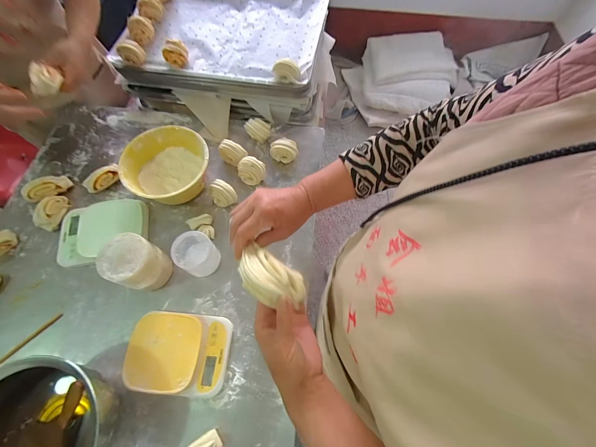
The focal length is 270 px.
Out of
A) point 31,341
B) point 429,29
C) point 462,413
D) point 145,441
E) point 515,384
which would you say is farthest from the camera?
point 429,29

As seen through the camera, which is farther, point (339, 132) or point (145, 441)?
point (339, 132)

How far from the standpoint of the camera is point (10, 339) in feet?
1.821

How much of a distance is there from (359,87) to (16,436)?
1987mm

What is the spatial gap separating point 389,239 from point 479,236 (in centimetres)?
8.6

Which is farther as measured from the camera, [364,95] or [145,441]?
[364,95]

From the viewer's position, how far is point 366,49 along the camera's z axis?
1.823 meters

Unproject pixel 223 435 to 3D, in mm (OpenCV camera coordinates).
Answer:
(-140, 397, 505)

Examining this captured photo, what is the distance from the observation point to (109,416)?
18.00 inches

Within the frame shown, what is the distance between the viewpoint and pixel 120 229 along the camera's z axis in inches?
25.23

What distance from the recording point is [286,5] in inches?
33.79

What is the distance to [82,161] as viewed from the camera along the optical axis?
2.440 feet

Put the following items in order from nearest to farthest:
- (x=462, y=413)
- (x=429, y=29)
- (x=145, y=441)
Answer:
1. (x=462, y=413)
2. (x=145, y=441)
3. (x=429, y=29)

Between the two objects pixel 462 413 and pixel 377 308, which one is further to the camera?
pixel 377 308

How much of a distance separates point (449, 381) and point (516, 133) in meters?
0.168

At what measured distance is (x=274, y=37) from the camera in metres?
0.825

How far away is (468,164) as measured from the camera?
7.95 inches

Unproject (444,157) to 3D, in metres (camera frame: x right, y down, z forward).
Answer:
(0.129, -0.058, 0.235)

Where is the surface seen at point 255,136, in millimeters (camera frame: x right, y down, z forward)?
(-118, -243, 750)

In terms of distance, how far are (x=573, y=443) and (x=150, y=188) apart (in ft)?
2.545

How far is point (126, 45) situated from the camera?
757 millimetres

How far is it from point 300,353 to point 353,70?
6.405 ft

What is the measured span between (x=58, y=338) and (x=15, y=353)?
0.072 metres
